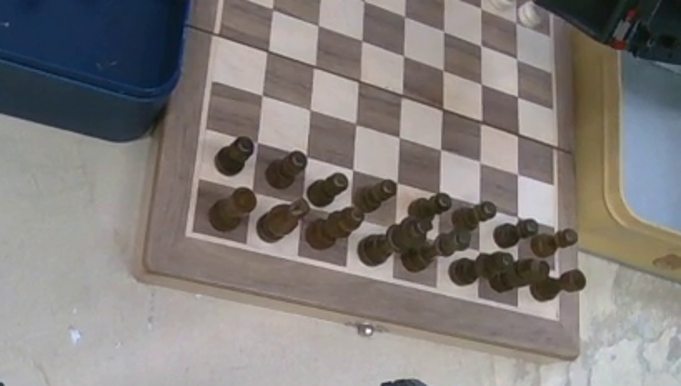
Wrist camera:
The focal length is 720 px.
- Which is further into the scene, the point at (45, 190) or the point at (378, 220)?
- the point at (378, 220)
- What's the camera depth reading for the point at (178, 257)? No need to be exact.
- about 14 in
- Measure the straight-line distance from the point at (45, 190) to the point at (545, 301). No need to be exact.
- about 12 in
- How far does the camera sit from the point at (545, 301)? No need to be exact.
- about 19 in
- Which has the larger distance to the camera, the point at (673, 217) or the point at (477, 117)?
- the point at (673, 217)
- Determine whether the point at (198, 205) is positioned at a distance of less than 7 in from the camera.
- no
